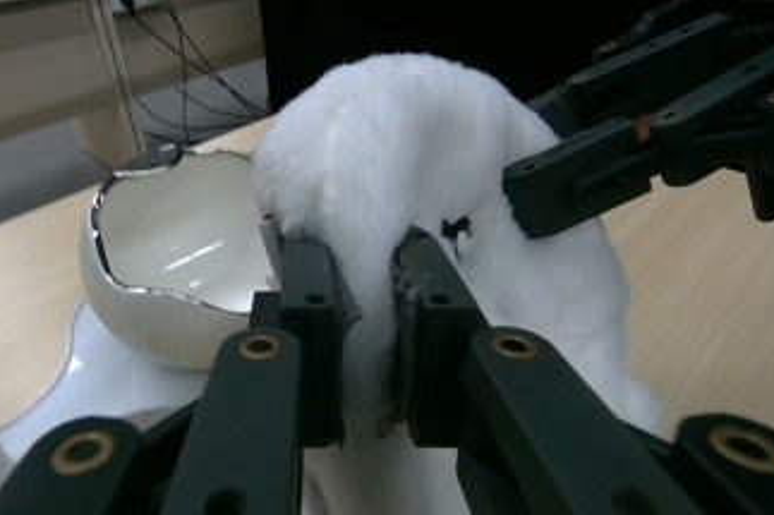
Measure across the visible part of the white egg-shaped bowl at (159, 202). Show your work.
Actual size ≈ 12.0 cm
Edge pixels: (152, 158), (198, 368)
Size in the image = √((198 − 152)² + (368 − 158)²) = 215 px
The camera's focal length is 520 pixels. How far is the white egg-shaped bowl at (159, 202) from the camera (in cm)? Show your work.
Depth = focal length × actual size / size in the image = 520 × 12.0 / 215 = 29.0 cm
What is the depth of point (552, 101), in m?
0.179
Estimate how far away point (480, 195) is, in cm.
14.6
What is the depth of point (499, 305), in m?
0.137
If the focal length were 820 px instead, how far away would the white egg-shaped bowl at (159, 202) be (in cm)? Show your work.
Depth = focal length × actual size / size in the image = 820 × 12.0 / 215 = 45.8 cm
